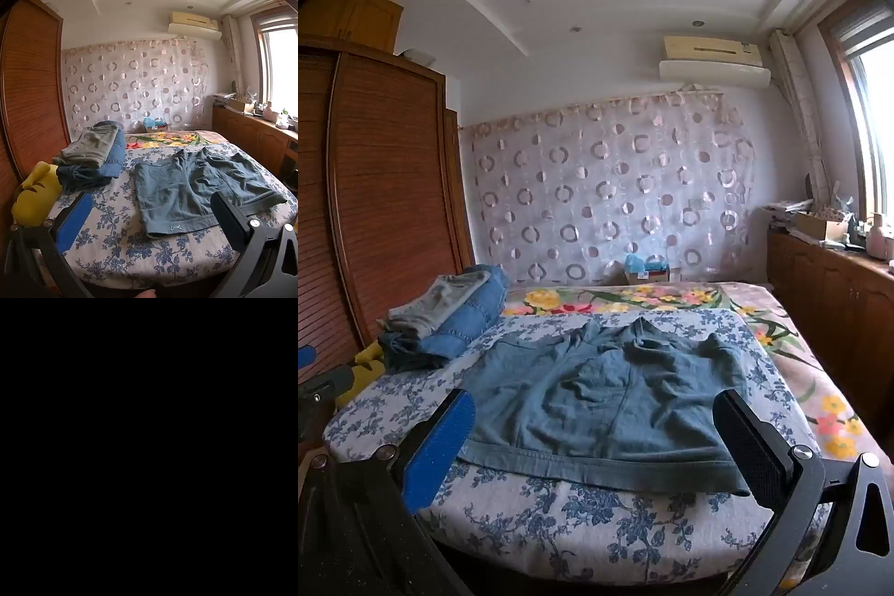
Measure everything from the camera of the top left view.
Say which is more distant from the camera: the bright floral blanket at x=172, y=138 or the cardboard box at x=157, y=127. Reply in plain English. Between the cardboard box at x=157, y=127 and the bright floral blanket at x=172, y=138, the one that lies farther from the camera is the cardboard box.
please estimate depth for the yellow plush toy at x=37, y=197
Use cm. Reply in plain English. The depth of the yellow plush toy at x=37, y=197 is 40.3 centimetres.
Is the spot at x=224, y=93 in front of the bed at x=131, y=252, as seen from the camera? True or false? false
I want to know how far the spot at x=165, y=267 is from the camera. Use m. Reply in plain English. From the lens, the spot at x=165, y=267 is about 0.166 metres away.
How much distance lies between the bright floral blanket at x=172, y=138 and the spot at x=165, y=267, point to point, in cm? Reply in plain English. distance from the bright floral blanket at x=172, y=138 to the spot at x=165, y=267 is roughly 134.4 centimetres
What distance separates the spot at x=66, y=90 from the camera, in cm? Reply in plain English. Looking through the camera, the spot at x=66, y=90 is about 187.9 centimetres away.
